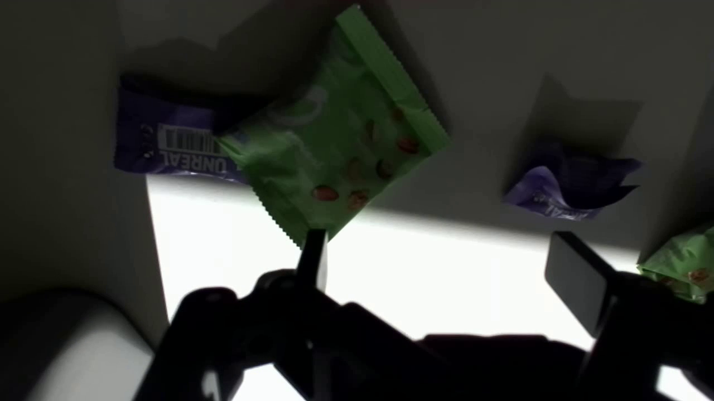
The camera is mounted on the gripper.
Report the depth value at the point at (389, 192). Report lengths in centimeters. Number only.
24.1
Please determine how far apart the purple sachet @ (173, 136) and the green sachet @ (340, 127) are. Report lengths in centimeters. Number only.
8.0
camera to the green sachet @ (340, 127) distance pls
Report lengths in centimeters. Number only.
19.9
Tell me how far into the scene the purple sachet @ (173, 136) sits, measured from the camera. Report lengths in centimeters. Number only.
19.7
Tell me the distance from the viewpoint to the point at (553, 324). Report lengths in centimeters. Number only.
30.9
